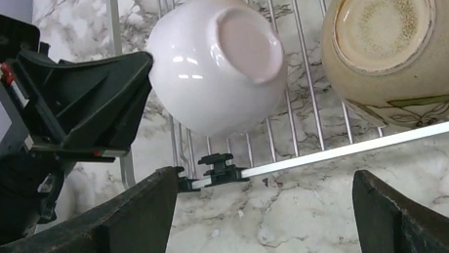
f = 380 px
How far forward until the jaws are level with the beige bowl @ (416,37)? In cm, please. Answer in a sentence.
Along the tool axis, the beige bowl @ (416,37) sits beyond the tool tip by 9 centimetres.
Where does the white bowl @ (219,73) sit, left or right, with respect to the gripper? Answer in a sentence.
The lateral correction needed for the white bowl @ (219,73) is to the left.
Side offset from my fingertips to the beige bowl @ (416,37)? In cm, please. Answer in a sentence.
The lateral shift required before the jaws line up with the beige bowl @ (416,37) is 8 centimetres to the right.
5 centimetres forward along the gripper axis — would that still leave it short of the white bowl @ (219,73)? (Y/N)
Y
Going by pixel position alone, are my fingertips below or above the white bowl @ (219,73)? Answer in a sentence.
The fingertips appear below the white bowl @ (219,73) in the image.
